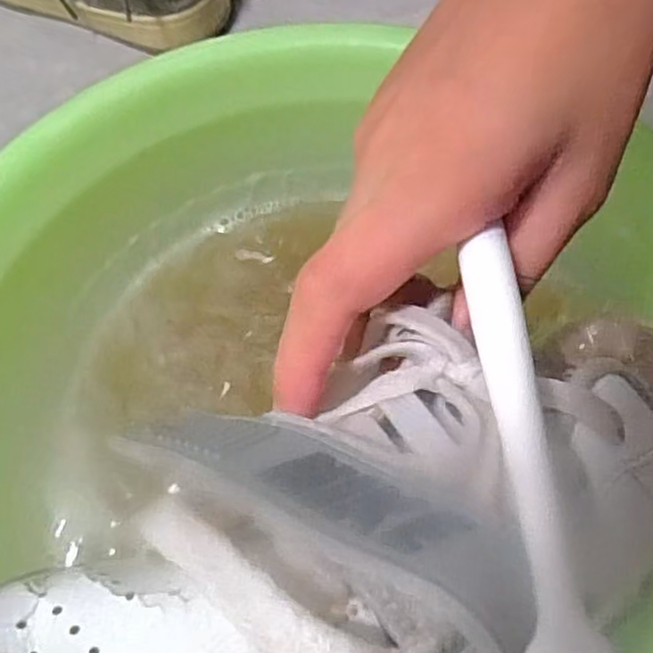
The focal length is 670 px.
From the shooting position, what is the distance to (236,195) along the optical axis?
1.188 ft

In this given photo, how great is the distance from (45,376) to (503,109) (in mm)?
255

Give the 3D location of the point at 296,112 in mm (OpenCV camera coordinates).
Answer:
(-12, -98, 328)

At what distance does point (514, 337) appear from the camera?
0.397ft

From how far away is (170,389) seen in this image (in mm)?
340

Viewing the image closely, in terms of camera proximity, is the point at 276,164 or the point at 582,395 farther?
the point at 276,164

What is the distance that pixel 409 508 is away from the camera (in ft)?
0.321

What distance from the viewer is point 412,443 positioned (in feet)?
0.443

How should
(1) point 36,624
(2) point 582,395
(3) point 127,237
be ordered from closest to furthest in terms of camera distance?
(1) point 36,624 < (2) point 582,395 < (3) point 127,237

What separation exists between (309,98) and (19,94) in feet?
0.858

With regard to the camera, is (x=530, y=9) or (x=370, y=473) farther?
(x=530, y=9)

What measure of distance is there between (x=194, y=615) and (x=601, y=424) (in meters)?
0.087

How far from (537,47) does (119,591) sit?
0.427 ft

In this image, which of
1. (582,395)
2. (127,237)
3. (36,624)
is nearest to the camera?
(36,624)

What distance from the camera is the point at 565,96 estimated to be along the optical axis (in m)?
0.141

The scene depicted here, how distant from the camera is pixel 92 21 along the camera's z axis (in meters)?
0.489

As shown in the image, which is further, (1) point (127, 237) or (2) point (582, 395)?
(1) point (127, 237)

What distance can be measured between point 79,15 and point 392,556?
0.495 m

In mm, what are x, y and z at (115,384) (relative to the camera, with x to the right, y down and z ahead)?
(-101, 31, 335)

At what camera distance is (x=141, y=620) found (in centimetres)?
9.5

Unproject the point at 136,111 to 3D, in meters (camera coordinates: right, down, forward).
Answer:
(-0.081, -0.092, 0.313)

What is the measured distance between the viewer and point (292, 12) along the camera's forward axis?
1.640ft

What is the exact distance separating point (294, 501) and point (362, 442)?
0.020m
